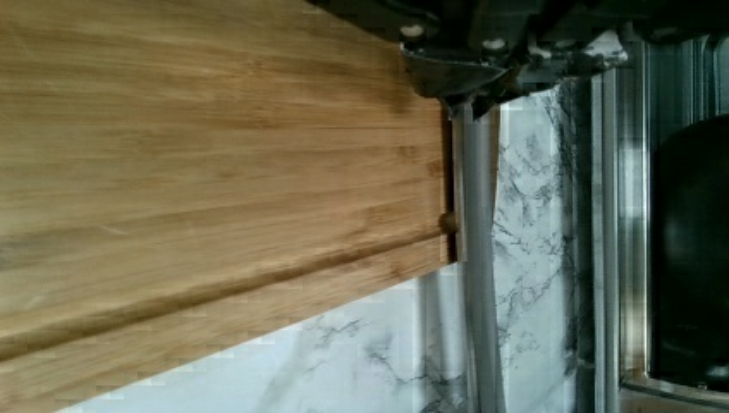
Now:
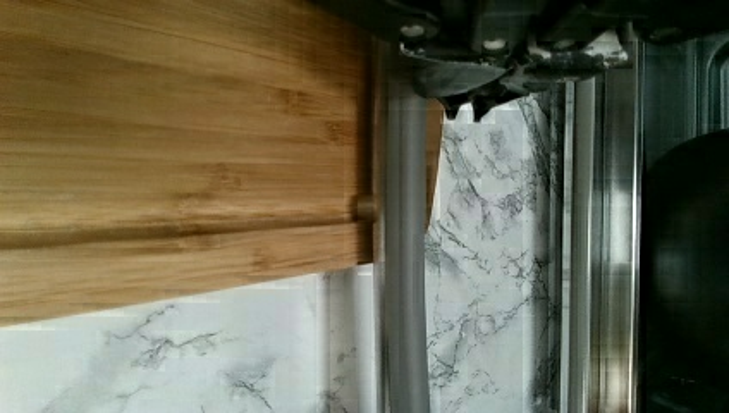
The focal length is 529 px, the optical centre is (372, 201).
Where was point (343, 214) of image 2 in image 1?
[436, 228]
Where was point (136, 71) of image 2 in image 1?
[325, 156]
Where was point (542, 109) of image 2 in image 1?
[564, 109]
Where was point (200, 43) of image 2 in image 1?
[356, 128]
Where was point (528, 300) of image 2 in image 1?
[559, 271]
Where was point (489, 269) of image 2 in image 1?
[529, 250]
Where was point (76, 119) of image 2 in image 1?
[299, 195]
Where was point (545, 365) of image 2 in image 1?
[574, 323]
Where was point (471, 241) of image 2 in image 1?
[515, 230]
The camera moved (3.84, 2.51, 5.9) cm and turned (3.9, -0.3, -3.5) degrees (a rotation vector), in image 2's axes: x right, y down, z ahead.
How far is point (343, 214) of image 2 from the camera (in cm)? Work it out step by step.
Same point in image 1: (436, 228)
Lens distortion: small
Without the rotation = (436, 228) rotated by (-3.9, 0.3, 3.5) degrees = (436, 268)
Shift in x = 436 − 343 = 93 px
Pixels from centre = 436 − 372 = 64 px
Depth = (focal length × move right − pixels from centre × move ahead) ÷ shift = (529 × 3.84 − 64 × 5.9) ÷ 93 = (2031.36 − 377.6) ÷ 93 = 1653.76 ÷ 93 = 17.8 cm
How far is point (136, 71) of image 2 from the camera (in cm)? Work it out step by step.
Same point in image 1: (325, 156)
Lens distortion: small
Without the rotation = (325, 156) rotated by (-3.9, 0.3, 3.5) degrees = (330, 189)
Shift in x = 330 − 136 = 194 px
Pixels from centre = 330 − 372 = -42 px
Depth = (focal length × move right − pixels from centre × move ahead) ÷ shift = (529 × 3.84 − (-42) × 5.9) ÷ 194 = (2031.36 − (-247.8)) ÷ 194 = 2279.16 ÷ 194 = 11.7 cm
